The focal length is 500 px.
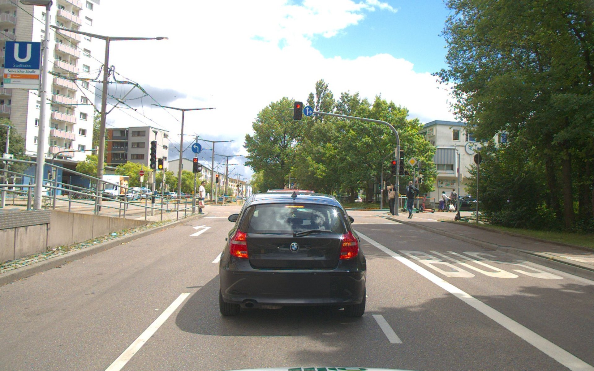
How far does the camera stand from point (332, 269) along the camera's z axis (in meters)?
5.35

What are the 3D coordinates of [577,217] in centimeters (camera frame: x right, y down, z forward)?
(1066, 129, 1933)

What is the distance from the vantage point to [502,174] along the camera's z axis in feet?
69.5

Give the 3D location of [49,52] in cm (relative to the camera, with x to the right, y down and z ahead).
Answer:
(-502, -248, 995)

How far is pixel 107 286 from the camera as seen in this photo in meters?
7.50

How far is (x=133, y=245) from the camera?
42.3ft

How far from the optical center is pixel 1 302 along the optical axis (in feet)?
20.9

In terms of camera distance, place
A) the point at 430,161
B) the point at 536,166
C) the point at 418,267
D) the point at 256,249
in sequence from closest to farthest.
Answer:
the point at 256,249, the point at 418,267, the point at 536,166, the point at 430,161

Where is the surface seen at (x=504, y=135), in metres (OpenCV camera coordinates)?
(8.05, -1.79, 19.83)

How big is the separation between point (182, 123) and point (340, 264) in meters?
49.4

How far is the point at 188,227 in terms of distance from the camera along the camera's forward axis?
1895 centimetres

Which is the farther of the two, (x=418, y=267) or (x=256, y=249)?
(x=418, y=267)

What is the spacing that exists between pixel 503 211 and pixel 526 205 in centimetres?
88

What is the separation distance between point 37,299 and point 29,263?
2.41m

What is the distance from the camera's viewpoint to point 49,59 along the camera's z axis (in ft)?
32.7

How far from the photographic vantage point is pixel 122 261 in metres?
9.92

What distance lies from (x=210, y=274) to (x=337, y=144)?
64085 mm

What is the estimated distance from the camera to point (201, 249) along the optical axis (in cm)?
1208

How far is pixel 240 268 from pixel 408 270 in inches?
197

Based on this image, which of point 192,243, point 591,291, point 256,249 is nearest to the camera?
point 256,249

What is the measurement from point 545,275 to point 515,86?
6597mm

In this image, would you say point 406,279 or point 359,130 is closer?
point 406,279

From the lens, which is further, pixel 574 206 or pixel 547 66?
pixel 574 206
